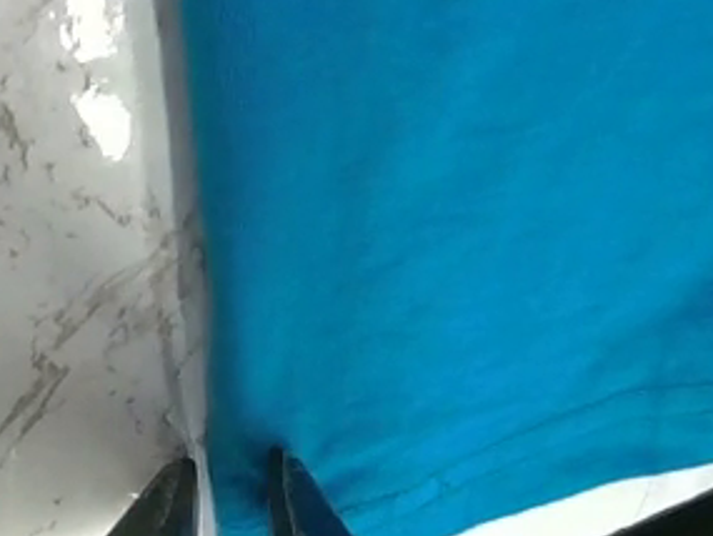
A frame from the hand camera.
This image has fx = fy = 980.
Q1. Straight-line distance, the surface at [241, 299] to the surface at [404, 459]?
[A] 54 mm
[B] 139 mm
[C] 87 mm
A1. A

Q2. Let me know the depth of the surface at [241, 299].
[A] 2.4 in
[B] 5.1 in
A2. B

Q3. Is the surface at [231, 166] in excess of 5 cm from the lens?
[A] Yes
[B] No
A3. A

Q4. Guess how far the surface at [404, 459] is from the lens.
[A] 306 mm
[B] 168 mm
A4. B

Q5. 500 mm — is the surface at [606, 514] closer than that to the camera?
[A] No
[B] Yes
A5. B

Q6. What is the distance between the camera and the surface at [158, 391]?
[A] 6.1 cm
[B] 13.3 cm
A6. B

